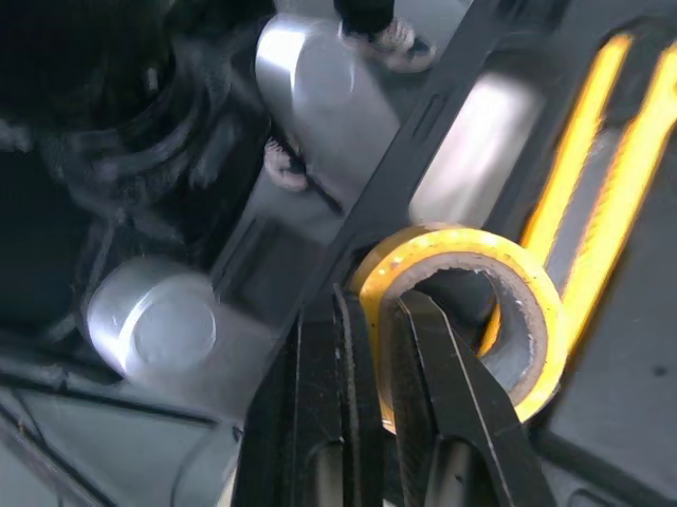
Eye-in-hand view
Determine whether point (143, 64) or point (439, 420) is closer to the camera. Answer: point (439, 420)
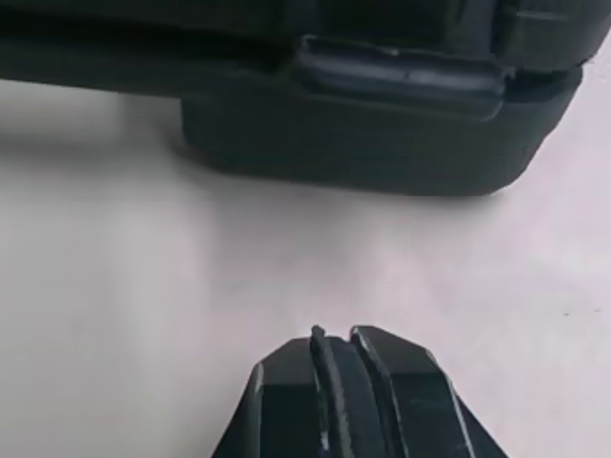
Determine whether point (396, 116) or point (560, 191) is closer to the camera. Answer: point (396, 116)
